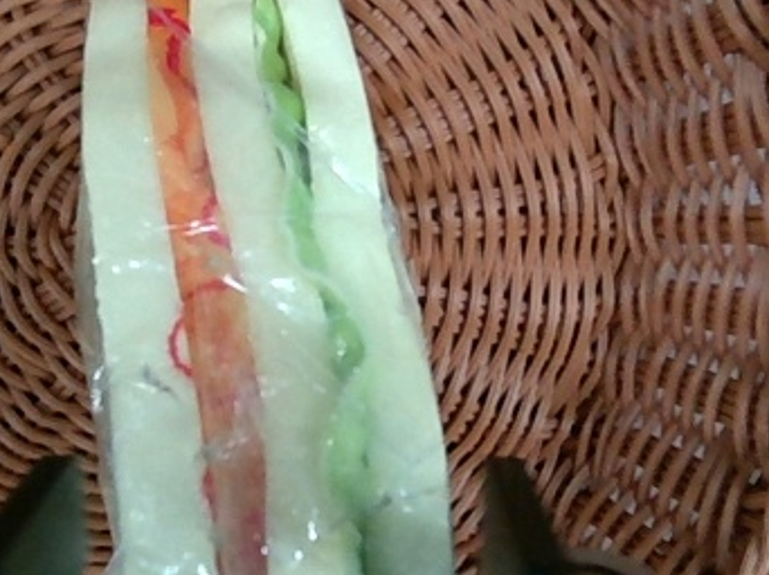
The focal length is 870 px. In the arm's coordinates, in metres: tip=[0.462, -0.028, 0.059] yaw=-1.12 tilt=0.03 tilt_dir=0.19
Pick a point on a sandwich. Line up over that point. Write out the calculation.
Sandwich: at (246, 400)
Spot straight below the gripper: (287, 488)
Gap right in the picture ≈ -0.003 m
Gap up in the picture ≈ 0.029 m
Picture right, in the arm's axes = (cos(yaw), sin(yaw)) = (cos(-1.12), sin(-1.12)) = (0.436, -0.900)
Picture up, in the arm's axes = (-sin(yaw), cos(yaw)) = (0.900, 0.436)
Move = gap right × picture right + gap up × picture up = -0.003 × (0.436, -0.900) + 0.029 × (0.900, 0.436) = (0.025, 0.015) m
Goal = tip + move = (0.462, -0.028) + (0.025, 0.015) = (0.487, -0.013) m
Distance to move = √(0.025² + 0.015²) = 0.029 m
Lined up before the move (within 0.02 m)? 0.029 ≥ 0.02, so no
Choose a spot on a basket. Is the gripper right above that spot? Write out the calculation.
Basket: at (639, 108)
Spot straight below the gripper: (287, 488)
Gap right in the picture ≈ 0.078 m
Gap up in the picture ≈ 0.069 m
Picture right, in the arm's axes = (cos(yaw), sin(yaw)) = (cos(-1.12), sin(-1.12)) = (0.436, -0.900)
Picture up, in the arm's axes = (-sin(yaw), cos(yaw)) = (0.900, 0.436)
Move = gap right × picture right + gap up × picture up = 0.078 × (0.436, -0.900) + 0.069 × (0.900, 0.436) = (0.096, -0.040) m
Goal = tip + move = (0.462, -0.028) + (0.096, -0.040) = (0.558, -0.068) m
Distance to move = √(0.096² + (-0.040)²) = 0.104 m
Lined up (within 0.02 m)? 0.104 ≥ 0.02, so no
